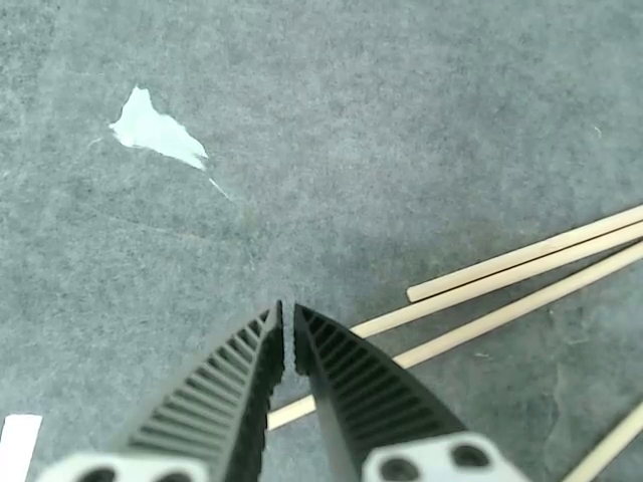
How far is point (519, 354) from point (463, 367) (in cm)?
2.1

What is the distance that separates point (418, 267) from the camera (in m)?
0.16

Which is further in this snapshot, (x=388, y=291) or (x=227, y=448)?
(x=388, y=291)

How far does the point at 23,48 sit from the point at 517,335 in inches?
7.66

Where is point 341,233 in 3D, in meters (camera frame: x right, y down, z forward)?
(0.010, -0.001, 0.158)

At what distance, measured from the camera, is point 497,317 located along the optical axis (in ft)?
0.53

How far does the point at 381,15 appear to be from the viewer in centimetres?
15.5

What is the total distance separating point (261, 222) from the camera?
15.6 cm

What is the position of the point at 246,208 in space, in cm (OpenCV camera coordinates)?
(-2.3, -1.0, 15.6)

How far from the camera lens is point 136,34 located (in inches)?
5.97

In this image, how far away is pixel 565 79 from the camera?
6.35 inches

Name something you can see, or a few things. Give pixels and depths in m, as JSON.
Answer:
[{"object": "whitish scrap", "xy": [151, 128], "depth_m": 0.157}]

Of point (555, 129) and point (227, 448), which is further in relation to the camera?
point (555, 129)

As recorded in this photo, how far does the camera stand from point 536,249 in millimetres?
163

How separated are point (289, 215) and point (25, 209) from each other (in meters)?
0.09

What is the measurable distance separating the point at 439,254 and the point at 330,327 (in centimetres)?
6.3

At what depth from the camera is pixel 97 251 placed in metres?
0.15
